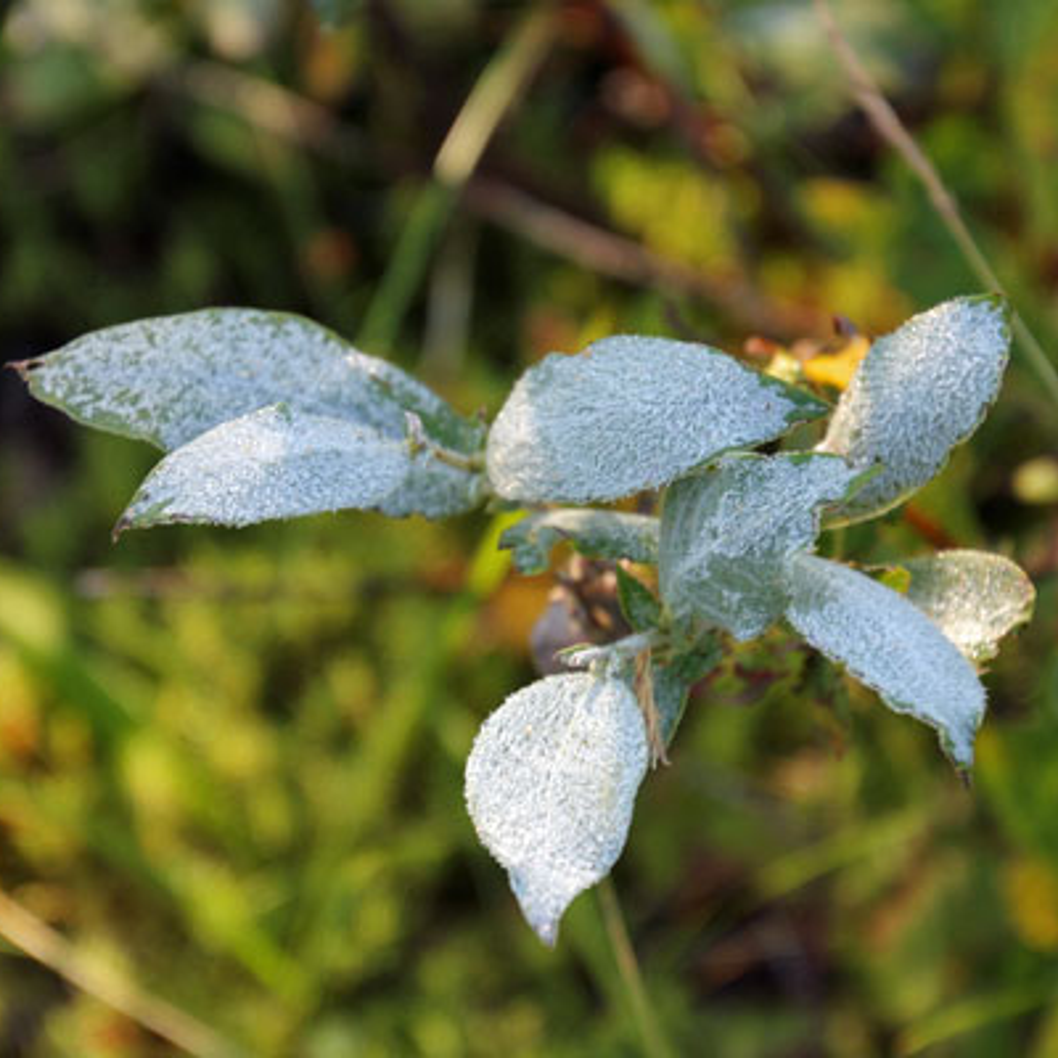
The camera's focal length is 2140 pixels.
What's the camera depth reading for the cluster of leaves seen at <596, 450>?

About 0.203 m

The silvery white leaf seen at <234, 379> or the cluster of leaves seen at <596, 450>: which one's larger?

The cluster of leaves

The silvery white leaf seen at <234, 379> — depth?

About 0.218 m

